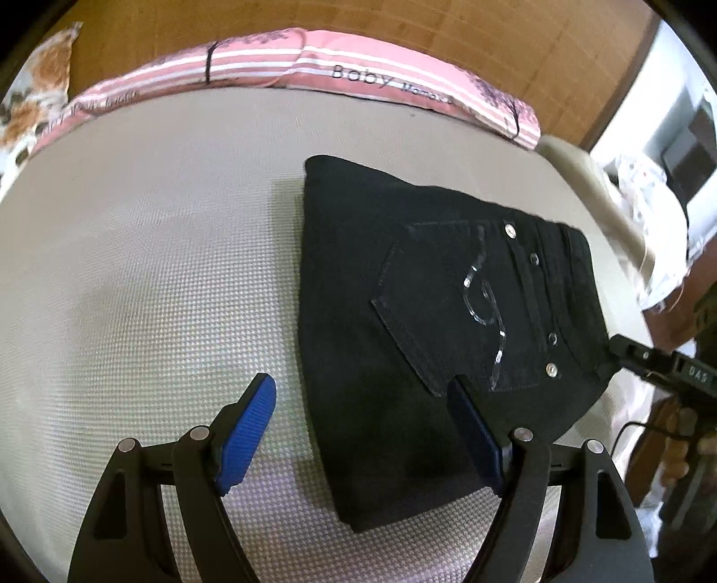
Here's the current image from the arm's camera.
[request] Let me know how far beyond the spot at pixel (226, 419) the spot at pixel (297, 388) sits along the viewing direction. Give it in inches. Tell me briefly.
[reply] by 2.9 inches
[request] Which is closer to the camera if you compare the spot at pixel (413, 519) and the spot at pixel (542, 274)? Tell me briefly.
[reply] Pretty sure it's the spot at pixel (413, 519).
[request] Is the spot at pixel (394, 267) less than 4 inches out from the lens? (yes/no)
[reply] No
[request] How much distance separates the camera from the spot at pixel (167, 284)? Give it in inches. Tell me briefly.
[reply] I'd estimate 6.1 inches.
